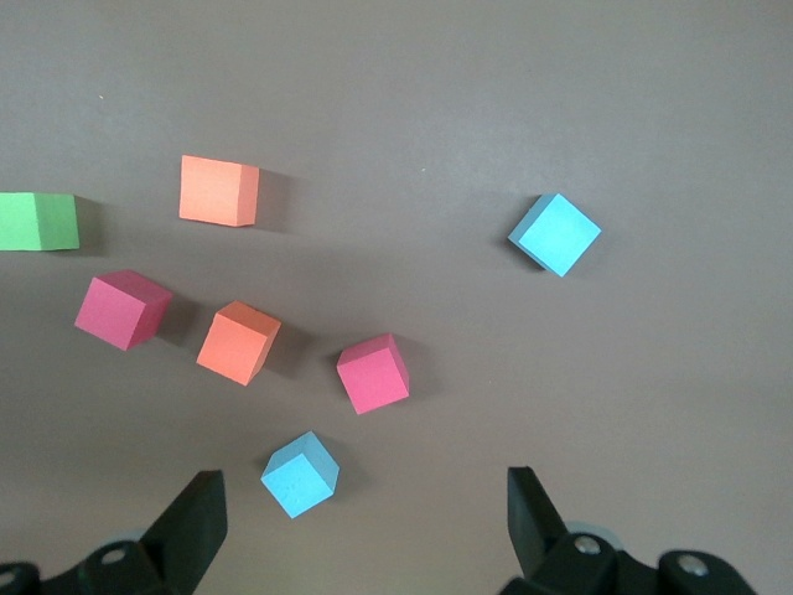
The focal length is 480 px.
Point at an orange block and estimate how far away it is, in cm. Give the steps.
Position in the image: (240, 335)
Edges: (222, 375), (253, 308)
Span in pixels = sqrt((253 - 222)^2 + (375 - 308)^2) = 74 px
Physical span ≈ 8.0 cm
Distance from the camera = focal length * physical span / span in pixels = 480 * 8.0 / 74 = 51.9 cm
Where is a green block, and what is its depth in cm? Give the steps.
Position in the image: (37, 222)
Edges: (39, 193), (39, 249)
Span in pixels = 249 - 193 = 56 px
Physical span ≈ 5.7 cm
Distance from the camera = focal length * physical span / span in pixels = 480 * 5.7 / 56 = 48.9 cm
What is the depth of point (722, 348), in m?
0.550
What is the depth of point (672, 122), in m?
0.502
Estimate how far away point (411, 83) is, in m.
0.502
